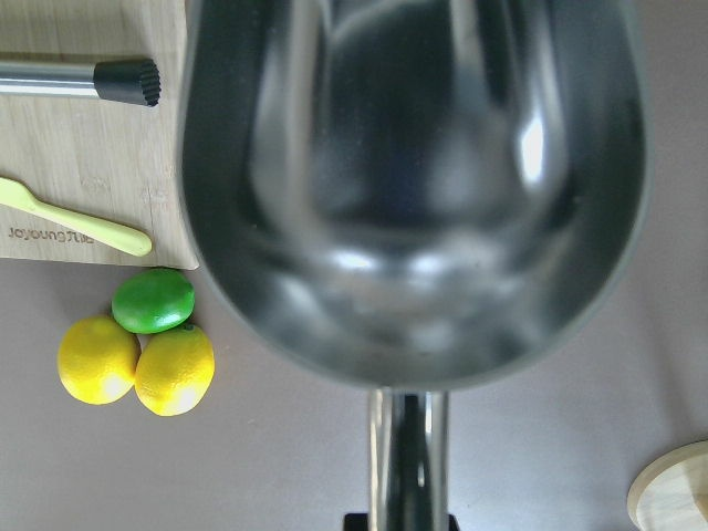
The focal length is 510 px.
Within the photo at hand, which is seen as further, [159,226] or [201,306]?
[201,306]

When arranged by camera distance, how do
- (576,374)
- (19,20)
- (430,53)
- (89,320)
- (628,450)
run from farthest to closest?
(628,450), (576,374), (89,320), (19,20), (430,53)

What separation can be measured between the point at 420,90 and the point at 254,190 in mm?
66

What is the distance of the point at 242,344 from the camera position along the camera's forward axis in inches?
18.97

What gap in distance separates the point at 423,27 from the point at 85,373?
1.272 feet

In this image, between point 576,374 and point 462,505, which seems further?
point 462,505

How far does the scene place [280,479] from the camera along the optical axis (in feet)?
1.822

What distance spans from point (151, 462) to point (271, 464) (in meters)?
0.130

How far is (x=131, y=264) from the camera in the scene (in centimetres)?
43.0

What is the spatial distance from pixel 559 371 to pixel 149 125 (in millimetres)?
418

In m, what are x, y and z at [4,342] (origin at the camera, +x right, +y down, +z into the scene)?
(-0.334, 0.075, 0.486)

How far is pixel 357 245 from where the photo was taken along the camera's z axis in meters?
0.163

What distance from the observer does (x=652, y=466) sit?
1.752ft

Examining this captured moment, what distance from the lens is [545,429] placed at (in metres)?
0.518

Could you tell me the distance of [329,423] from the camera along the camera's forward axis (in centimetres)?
52.1

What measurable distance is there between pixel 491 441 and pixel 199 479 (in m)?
0.316

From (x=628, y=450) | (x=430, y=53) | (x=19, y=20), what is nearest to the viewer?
(x=430, y=53)

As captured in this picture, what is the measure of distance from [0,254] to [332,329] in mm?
396

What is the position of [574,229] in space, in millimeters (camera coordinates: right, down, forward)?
(86, -13, 201)

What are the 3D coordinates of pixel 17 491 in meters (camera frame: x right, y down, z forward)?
(-0.381, 0.257, 0.572)

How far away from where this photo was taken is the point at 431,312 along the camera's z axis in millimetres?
159

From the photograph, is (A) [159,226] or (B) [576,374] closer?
(A) [159,226]

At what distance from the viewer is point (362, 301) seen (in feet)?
0.522
